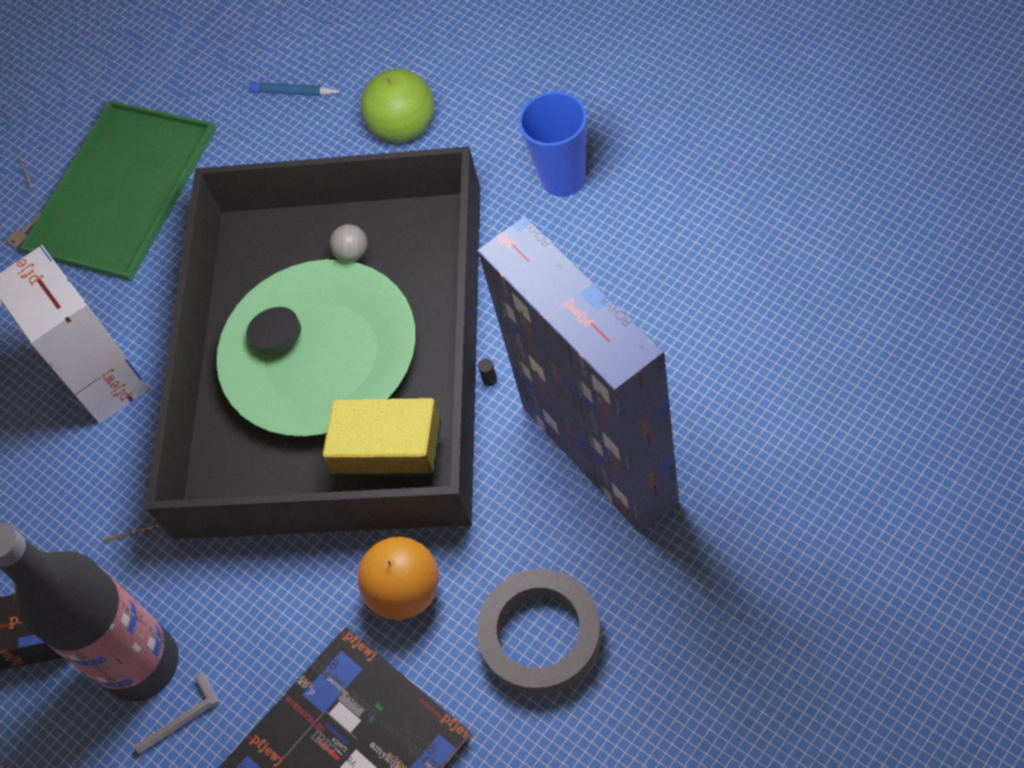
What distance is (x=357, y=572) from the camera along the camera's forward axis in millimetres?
1379

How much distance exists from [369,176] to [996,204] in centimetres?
65.5

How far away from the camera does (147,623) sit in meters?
1.295

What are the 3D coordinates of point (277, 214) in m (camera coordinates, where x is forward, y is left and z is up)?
(1.597, 0.260, 0.188)

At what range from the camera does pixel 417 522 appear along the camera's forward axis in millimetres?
1381

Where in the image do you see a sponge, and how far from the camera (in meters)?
(382, 438), 1.362 meters

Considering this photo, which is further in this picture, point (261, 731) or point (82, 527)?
point (82, 527)

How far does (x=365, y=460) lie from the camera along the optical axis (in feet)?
4.464

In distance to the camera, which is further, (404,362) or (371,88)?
(371,88)

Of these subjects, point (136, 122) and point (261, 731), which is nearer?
point (261, 731)

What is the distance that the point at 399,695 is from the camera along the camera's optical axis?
4.263 feet

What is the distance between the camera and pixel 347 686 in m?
1.310

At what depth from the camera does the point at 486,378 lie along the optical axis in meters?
1.443

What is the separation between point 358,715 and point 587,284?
44.8 centimetres

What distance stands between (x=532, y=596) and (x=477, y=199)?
45.2 centimetres

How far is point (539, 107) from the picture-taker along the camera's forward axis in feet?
4.940

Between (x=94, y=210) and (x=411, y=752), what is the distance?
74.5 cm

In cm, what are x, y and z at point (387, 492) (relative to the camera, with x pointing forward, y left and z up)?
(133.2, 11.5, -10.0)

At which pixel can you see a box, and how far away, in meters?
(584, 372), 1.154 meters
